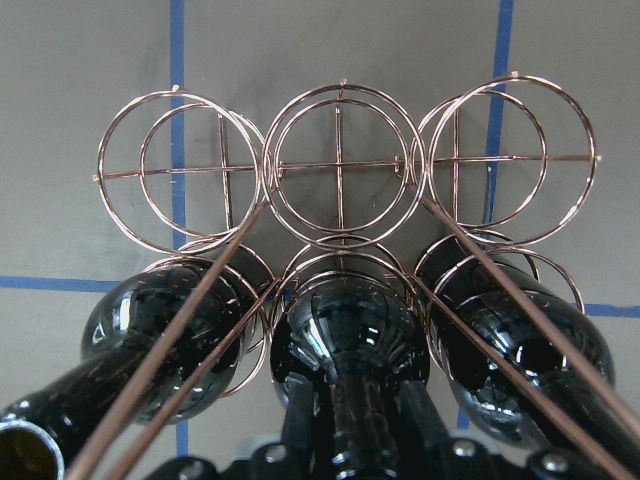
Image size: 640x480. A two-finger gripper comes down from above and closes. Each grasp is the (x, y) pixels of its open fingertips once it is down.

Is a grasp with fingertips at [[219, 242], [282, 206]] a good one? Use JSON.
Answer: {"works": true}

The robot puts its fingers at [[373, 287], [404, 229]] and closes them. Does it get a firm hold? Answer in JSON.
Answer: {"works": false, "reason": "off_balance"}

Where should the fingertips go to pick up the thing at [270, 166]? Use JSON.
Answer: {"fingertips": [[232, 209], [273, 227]]}

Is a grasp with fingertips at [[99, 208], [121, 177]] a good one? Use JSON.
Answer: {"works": true}

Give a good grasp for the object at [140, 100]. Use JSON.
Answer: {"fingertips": [[87, 172], [133, 155]]}

